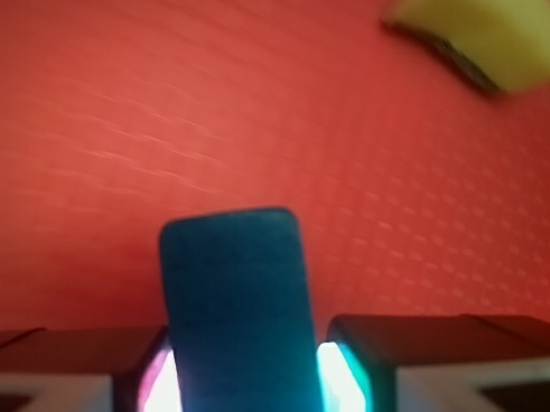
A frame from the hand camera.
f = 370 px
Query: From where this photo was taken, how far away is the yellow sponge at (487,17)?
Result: ~0.117 metres
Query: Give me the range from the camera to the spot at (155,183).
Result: ~0.105 metres
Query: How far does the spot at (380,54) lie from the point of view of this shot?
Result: ~0.132 metres
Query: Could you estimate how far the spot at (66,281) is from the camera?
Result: ~0.095 metres
